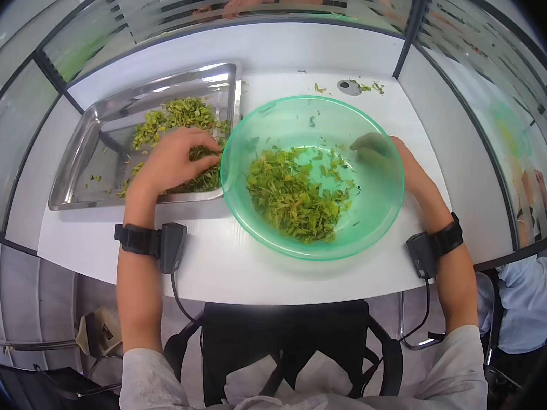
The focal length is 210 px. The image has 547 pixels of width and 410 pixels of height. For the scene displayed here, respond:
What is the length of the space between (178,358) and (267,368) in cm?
19.5

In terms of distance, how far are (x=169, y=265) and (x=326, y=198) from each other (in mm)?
244

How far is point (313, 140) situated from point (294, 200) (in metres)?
0.121

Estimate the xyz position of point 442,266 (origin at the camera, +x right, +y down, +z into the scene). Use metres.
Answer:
(0.252, 0.092, 0.225)

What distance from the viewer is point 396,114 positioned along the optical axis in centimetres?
36.6

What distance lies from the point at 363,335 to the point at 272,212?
1.551 feet

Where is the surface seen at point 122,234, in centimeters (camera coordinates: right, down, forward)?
(-19.8, 4.0, 22.2)

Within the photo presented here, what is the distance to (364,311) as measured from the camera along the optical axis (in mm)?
484

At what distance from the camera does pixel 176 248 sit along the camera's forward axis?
0.841ft

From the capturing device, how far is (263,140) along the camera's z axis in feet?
1.147

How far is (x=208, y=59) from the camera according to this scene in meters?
0.419

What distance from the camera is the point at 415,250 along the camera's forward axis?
0.247m

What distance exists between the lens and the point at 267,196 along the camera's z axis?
282 millimetres

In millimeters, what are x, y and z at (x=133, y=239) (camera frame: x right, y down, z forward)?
(-179, 46, 223)

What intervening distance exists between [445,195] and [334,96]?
0.304 meters

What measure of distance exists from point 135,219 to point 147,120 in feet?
0.896

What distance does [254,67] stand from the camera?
16.64 inches

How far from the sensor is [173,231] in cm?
25.5
